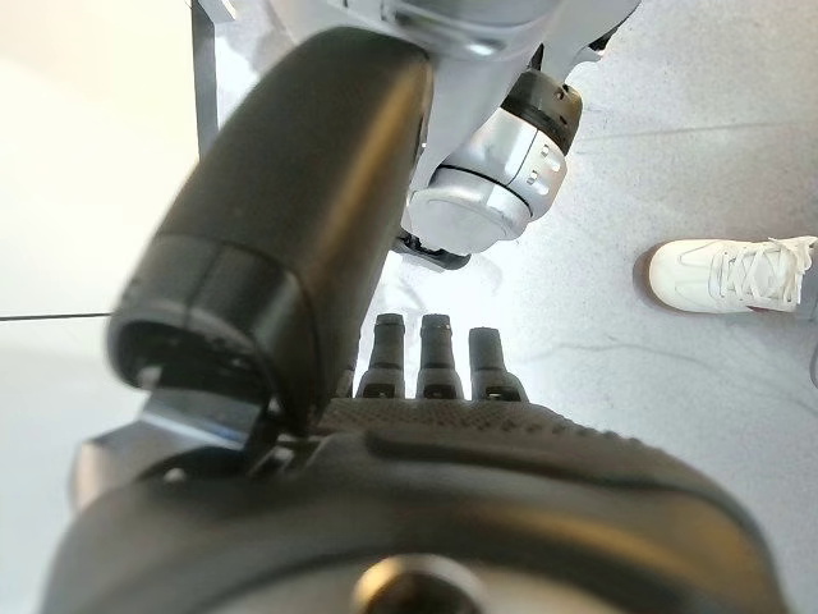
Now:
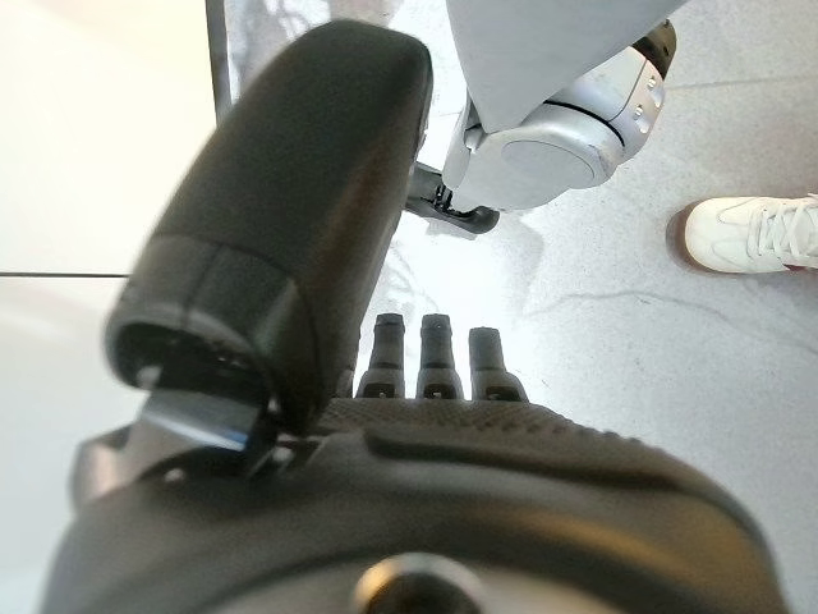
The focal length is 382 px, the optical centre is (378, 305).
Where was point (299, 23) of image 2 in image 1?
hidden
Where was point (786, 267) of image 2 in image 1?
[750, 309]
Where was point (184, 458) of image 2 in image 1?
on the gripper
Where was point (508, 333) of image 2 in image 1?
hidden
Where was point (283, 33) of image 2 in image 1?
hidden
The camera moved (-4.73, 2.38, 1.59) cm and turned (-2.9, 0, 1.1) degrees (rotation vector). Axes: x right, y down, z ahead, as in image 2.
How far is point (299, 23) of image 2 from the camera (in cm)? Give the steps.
Same point in image 1: hidden, so can't triangulate
Estimated depth ≈ 76.0 cm
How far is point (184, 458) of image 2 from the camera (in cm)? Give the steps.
Same point in image 1: it moves with the camera, so can't triangulate
Estimated depth ≈ 5.9 cm
